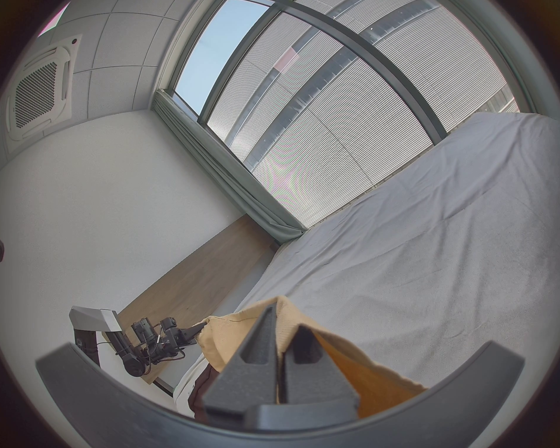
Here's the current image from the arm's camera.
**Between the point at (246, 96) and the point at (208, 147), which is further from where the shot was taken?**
That's the point at (208, 147).

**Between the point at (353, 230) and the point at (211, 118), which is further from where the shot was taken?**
That's the point at (211, 118).

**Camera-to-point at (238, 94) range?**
Close to 1.11 m.

